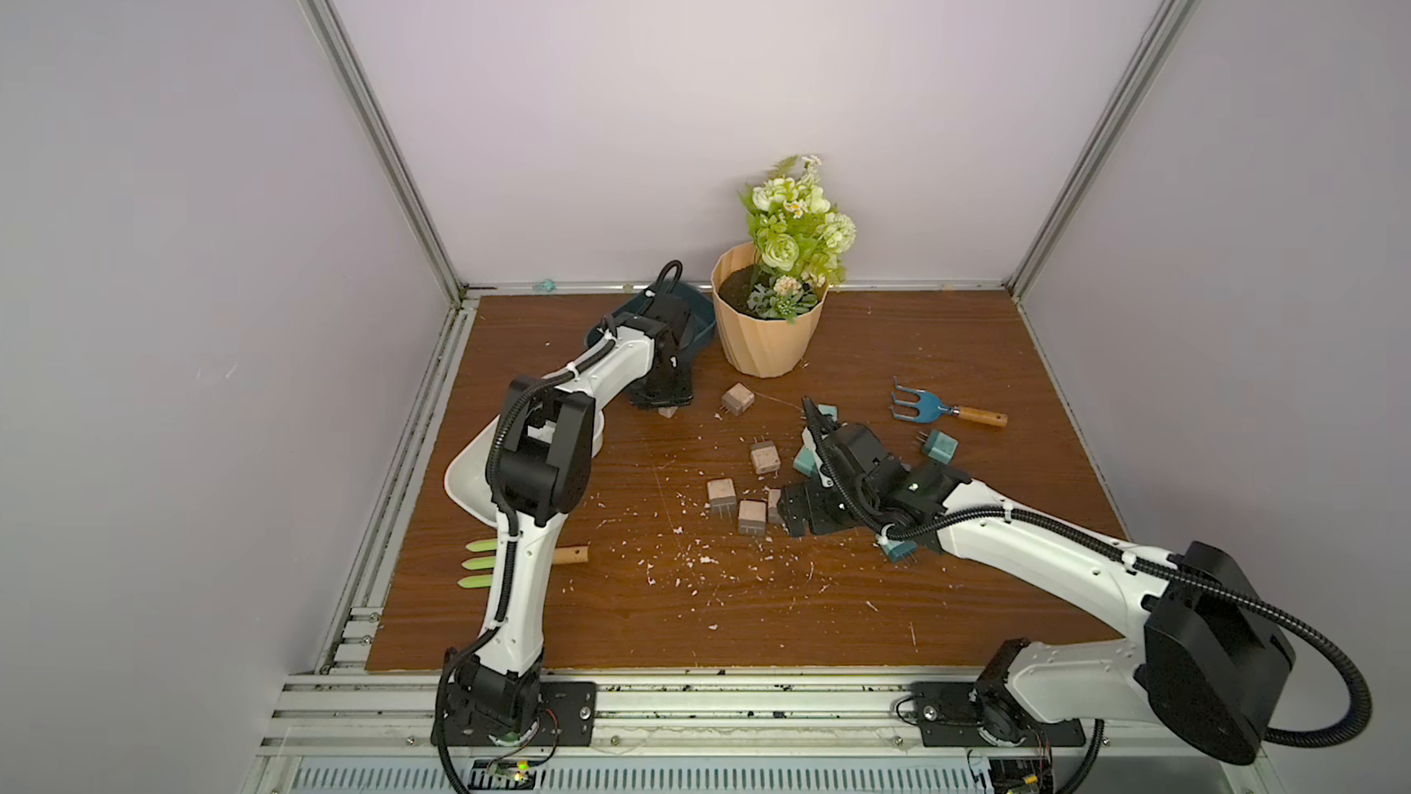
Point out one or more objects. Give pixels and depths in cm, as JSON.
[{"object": "blue garden rake wooden handle", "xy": [931, 407], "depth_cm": 104.7}, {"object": "peach ribbed flower pot", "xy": [760, 346], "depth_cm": 99.1}, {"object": "artificial green flower plant", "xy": [802, 240], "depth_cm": 92.1}, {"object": "dark teal storage box", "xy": [700, 308], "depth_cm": 112.7}, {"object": "green garden fork wooden handle", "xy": [563, 556], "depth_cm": 86.5}]
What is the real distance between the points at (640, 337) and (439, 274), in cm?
64.6
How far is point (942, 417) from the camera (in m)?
1.028
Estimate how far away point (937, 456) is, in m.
0.968
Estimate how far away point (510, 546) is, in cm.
61.5
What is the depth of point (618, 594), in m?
0.851
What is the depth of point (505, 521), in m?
0.615
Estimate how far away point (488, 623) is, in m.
0.640
